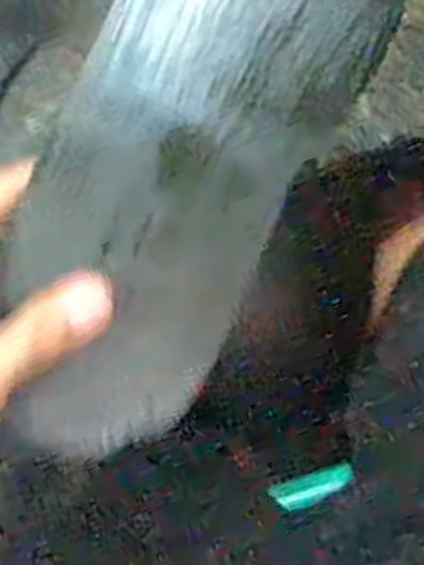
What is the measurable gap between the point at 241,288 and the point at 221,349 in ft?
0.09

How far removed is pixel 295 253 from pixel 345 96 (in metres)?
0.07

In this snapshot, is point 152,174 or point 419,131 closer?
point 152,174

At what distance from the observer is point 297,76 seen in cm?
37.7

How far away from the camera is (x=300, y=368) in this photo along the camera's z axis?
15.27 inches

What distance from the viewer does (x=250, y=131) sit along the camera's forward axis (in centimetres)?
37.4

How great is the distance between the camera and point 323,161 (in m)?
0.39

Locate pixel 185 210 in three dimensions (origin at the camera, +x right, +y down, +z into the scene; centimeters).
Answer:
(-1.1, -3.0, 37.0)

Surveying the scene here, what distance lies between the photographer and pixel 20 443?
0.37 metres

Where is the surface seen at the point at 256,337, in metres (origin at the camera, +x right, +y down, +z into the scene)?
(0.019, 0.024, 0.383)

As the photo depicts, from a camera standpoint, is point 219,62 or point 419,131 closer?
point 219,62

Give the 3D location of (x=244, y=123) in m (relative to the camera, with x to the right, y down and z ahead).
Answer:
(0.014, -0.068, 0.373)

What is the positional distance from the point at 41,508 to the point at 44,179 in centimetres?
14.0

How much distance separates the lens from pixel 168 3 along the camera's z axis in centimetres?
36.4

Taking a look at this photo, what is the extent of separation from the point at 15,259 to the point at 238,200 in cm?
9.8

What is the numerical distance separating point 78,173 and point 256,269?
0.286 ft

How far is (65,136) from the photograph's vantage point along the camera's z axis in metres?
0.36

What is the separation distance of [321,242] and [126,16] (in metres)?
0.13

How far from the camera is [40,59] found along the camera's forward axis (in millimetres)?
540

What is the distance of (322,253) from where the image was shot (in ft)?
1.27

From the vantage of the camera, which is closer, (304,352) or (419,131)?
(304,352)
